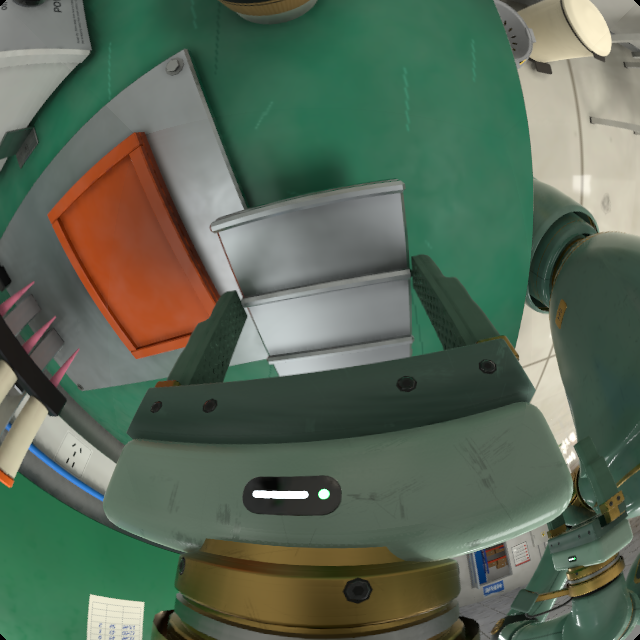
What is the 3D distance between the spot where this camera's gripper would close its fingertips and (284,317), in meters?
0.032

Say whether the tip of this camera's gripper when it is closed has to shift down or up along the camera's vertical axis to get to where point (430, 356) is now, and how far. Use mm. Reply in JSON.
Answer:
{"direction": "down", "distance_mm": 28}

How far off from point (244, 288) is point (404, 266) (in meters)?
0.092

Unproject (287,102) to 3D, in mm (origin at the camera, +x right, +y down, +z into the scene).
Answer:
(-22, -146, 140)

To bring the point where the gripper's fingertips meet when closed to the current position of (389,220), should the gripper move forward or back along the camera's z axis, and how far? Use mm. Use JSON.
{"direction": "back", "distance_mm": 24}

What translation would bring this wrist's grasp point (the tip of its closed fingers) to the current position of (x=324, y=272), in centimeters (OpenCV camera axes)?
(0.0, -0.7, -0.5)

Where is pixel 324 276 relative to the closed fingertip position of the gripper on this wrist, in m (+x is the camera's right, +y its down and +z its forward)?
(0.000, -0.005, -0.004)

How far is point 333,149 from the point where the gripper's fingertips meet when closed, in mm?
99

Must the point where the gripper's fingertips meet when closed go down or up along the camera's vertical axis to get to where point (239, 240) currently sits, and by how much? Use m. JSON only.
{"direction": "up", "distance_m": 0.024}

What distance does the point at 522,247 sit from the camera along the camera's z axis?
0.641 feet

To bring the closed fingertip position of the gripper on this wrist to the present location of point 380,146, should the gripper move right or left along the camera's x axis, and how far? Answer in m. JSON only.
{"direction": "right", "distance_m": 0.040}

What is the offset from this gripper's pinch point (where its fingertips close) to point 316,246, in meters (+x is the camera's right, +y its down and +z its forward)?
(-0.004, -0.020, -0.014)

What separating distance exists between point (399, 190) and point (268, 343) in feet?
0.405

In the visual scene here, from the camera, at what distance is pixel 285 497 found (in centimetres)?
4.1

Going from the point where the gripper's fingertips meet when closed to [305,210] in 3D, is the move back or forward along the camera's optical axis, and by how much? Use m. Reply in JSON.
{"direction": "back", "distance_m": 0.025}

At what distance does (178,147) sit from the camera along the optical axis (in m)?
0.146

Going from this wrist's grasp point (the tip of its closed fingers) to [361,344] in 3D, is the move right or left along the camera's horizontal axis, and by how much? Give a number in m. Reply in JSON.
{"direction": "right", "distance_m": 0.024}

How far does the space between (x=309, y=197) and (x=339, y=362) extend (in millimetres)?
113

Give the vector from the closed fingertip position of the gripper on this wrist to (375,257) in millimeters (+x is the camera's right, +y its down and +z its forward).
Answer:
(27, -15, -11)

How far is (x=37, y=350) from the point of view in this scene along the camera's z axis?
0.212 meters
